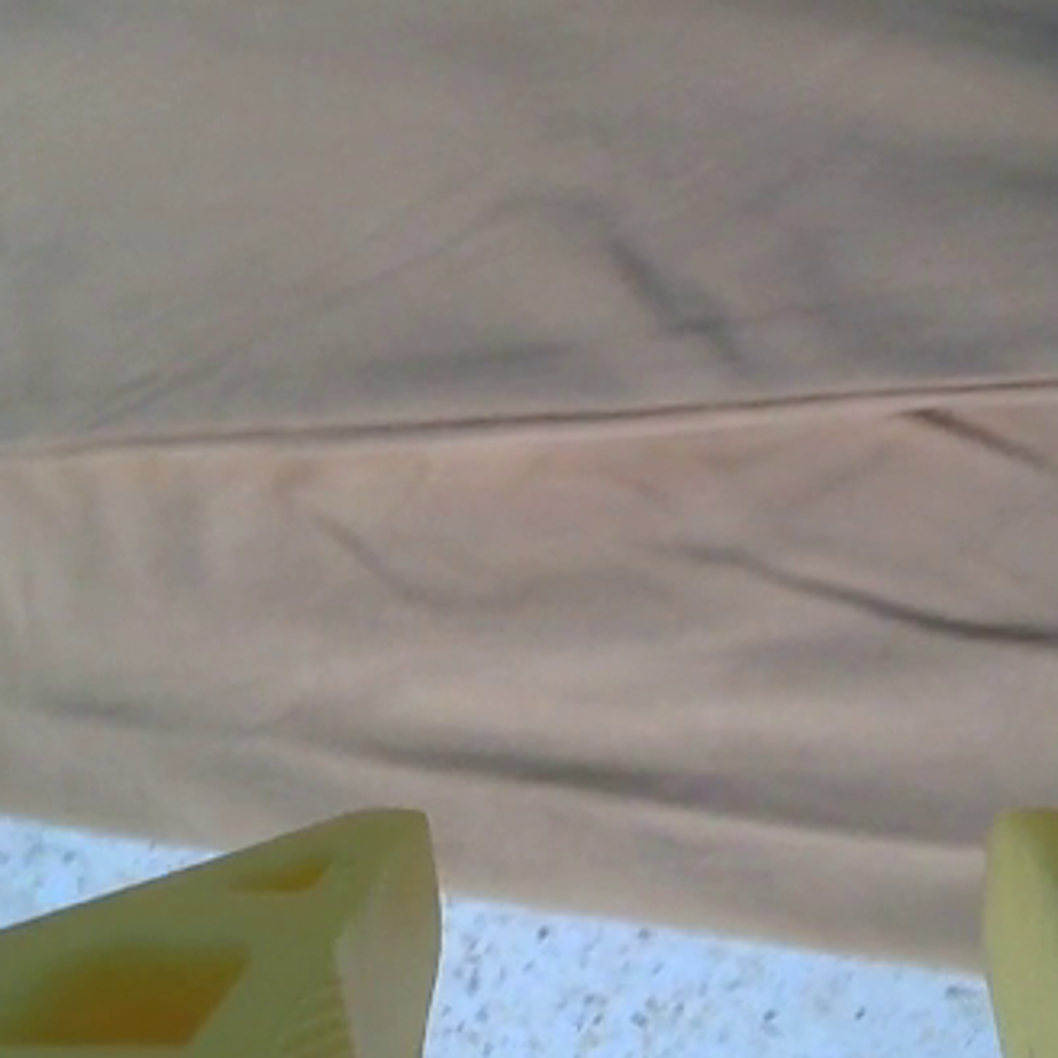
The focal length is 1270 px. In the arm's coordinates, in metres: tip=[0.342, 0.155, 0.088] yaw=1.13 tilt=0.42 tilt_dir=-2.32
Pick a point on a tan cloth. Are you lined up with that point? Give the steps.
Tan cloth: at (343, 33)
Where the gripper would land: (943, 488)
Gap right in the picture ≈ -0.084 m
Gap up in the picture ≈ 0.054 m
Picture right, in the arm's axes = (cos(yaw), sin(yaw)) = (cos(1.13), sin(1.13)) = (0.427, 0.904)
Picture up, in the arm's axes = (-sin(yaw), cos(yaw)) = (-0.904, 0.427)
Move = gap right × picture right + gap up × picture up = -0.084 × (0.427, 0.904) + 0.054 × (-0.904, 0.427) = (-0.085, -0.053) m
New position = tip + move = (0.342, 0.155) + (-0.085, -0.053) = (0.257, 0.102) m
Distance to move = √((-0.085)² + (-0.053)²) = 0.100 m
Lined up (within 0.02 m)? 0.100 ≥ 0.02, so no
